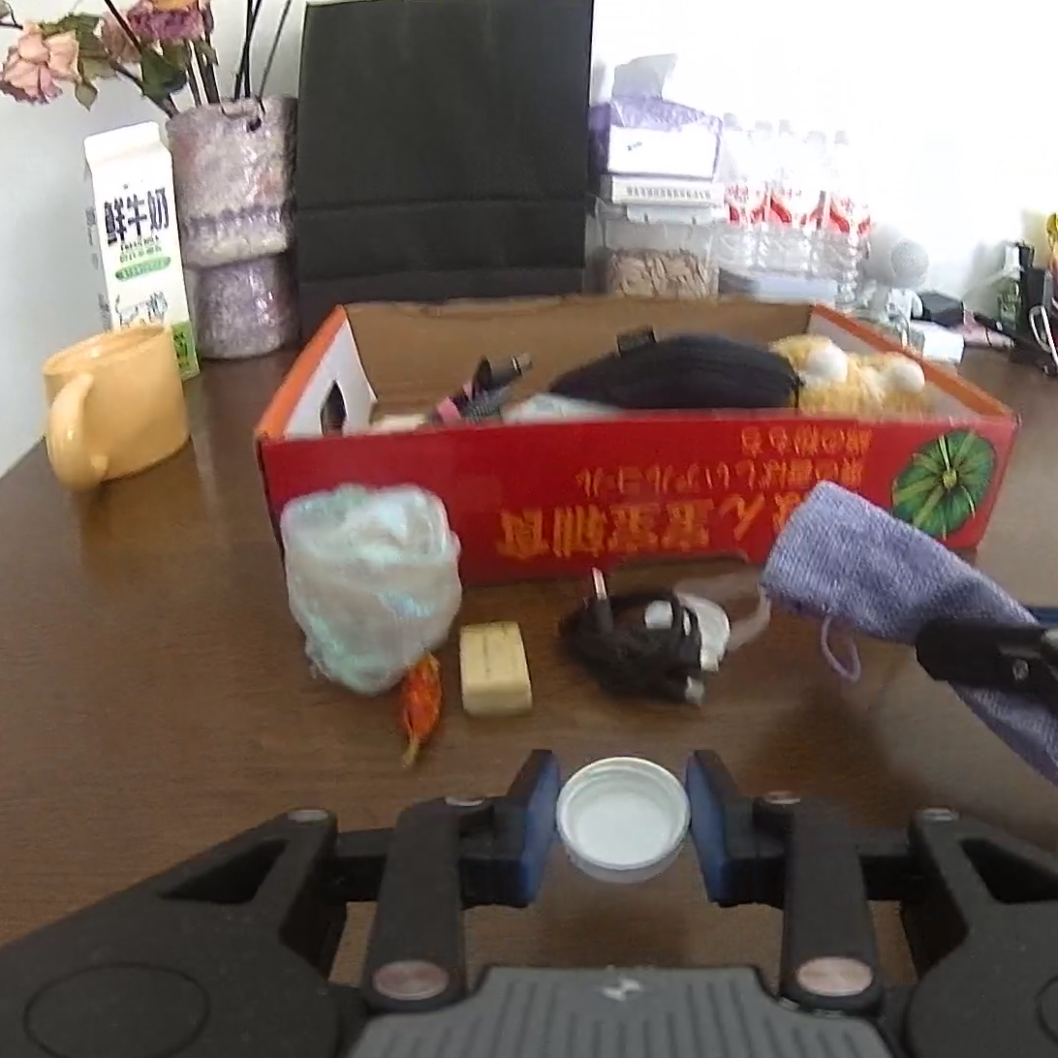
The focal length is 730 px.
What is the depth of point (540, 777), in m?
0.12
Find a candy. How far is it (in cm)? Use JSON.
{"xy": [422, 705], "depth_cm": 21.5}
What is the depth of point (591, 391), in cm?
34.8
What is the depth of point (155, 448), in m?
0.38
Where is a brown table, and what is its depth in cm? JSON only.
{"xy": [98, 720], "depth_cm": 20.8}
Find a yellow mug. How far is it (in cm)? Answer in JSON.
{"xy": [117, 410], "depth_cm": 34.6}
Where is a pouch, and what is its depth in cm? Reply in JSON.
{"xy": [883, 575], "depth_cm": 20.3}
